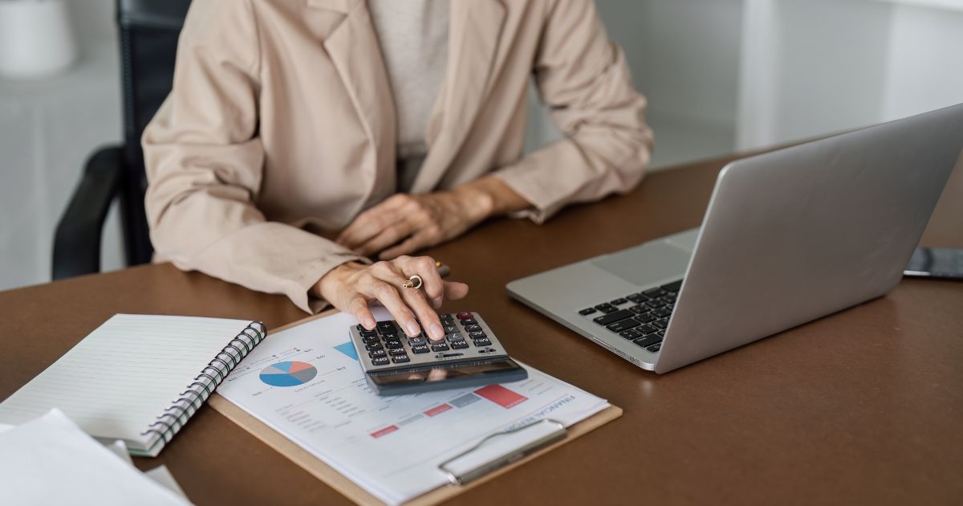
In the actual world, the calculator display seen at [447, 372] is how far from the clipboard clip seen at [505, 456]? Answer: 0.4 feet
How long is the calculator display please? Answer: 0.4 feet
